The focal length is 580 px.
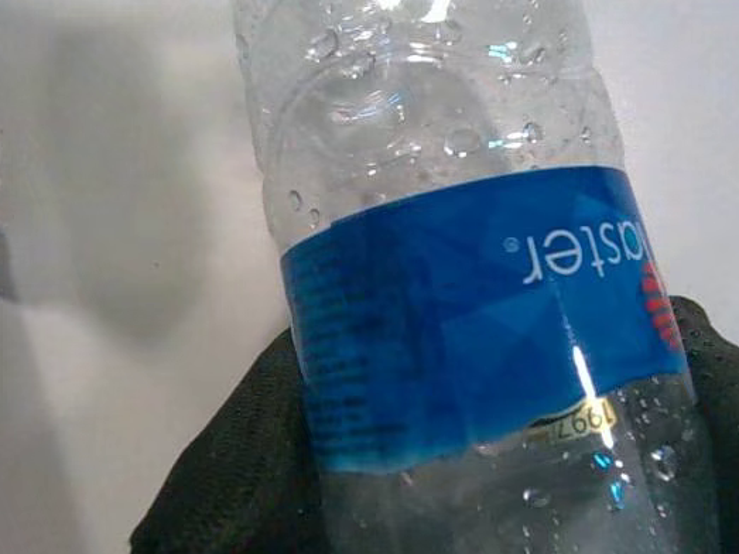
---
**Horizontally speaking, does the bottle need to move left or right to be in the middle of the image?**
left

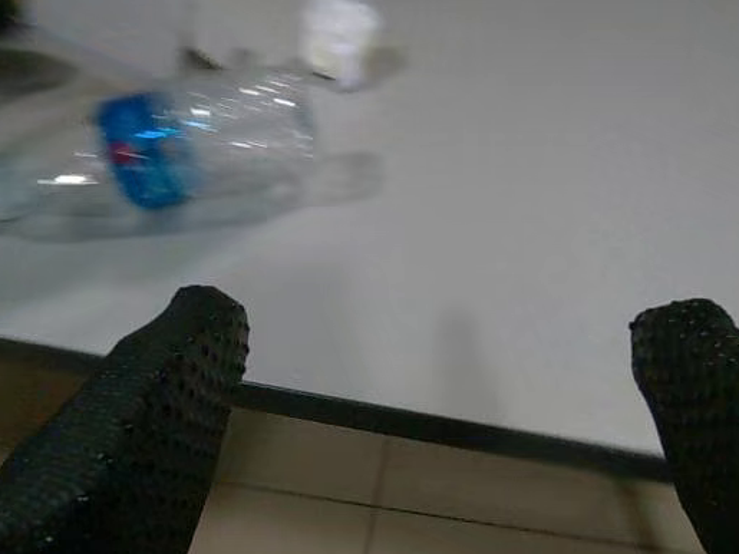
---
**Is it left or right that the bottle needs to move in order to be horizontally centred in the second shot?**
right

